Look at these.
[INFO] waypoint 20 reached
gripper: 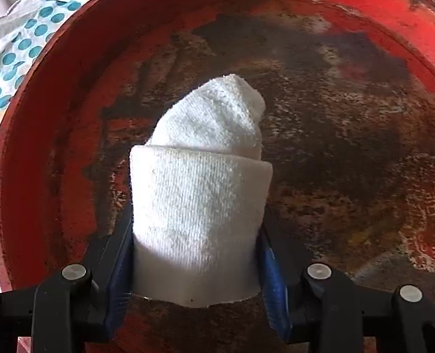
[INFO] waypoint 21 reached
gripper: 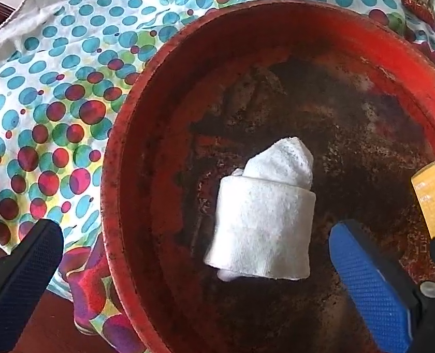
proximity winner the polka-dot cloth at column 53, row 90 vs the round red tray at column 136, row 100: The round red tray.
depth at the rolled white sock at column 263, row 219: 156mm.
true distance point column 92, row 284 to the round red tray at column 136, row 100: 113mm.
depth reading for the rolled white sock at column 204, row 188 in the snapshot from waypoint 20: 94mm.
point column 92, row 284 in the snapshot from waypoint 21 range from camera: 174mm.
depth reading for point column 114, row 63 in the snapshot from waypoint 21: 343mm.
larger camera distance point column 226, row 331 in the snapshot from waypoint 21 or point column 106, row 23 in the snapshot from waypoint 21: Point column 106, row 23 in the snapshot from waypoint 21.
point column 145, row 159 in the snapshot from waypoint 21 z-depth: 204mm.
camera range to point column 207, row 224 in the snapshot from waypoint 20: 93mm.
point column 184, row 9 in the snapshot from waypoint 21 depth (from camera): 381mm.
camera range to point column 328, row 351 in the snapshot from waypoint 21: 183mm.
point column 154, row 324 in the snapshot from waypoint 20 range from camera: 141mm.
